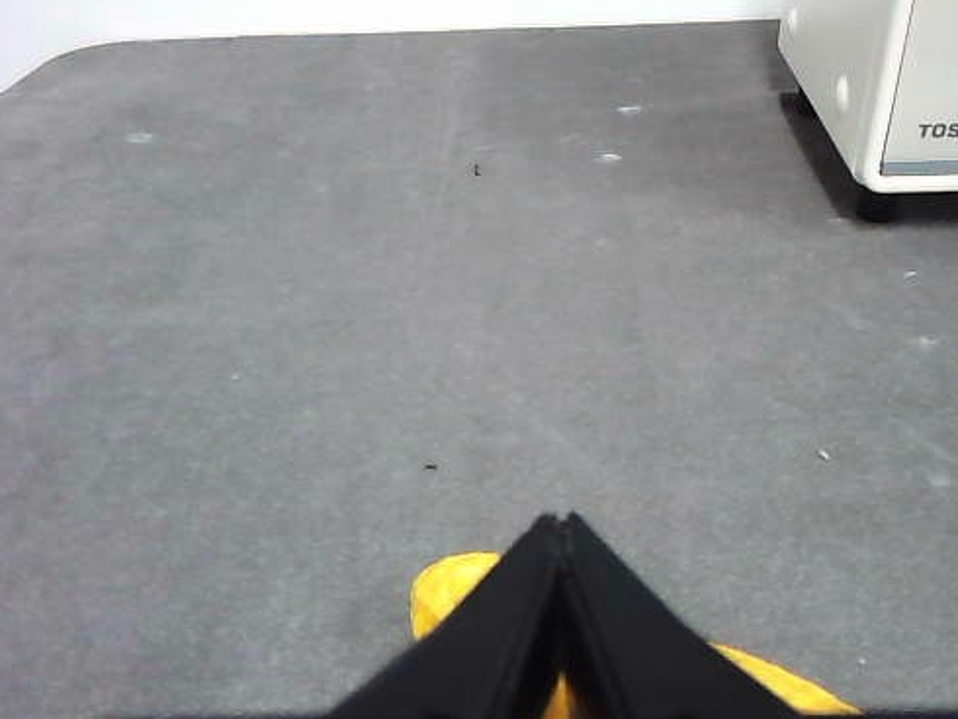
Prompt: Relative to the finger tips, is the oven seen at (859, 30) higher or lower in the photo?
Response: Higher.

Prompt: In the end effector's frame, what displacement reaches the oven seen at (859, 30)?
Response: 134 mm right, then 72 mm up, then 323 mm forward.

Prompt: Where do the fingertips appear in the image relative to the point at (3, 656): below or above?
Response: Above.

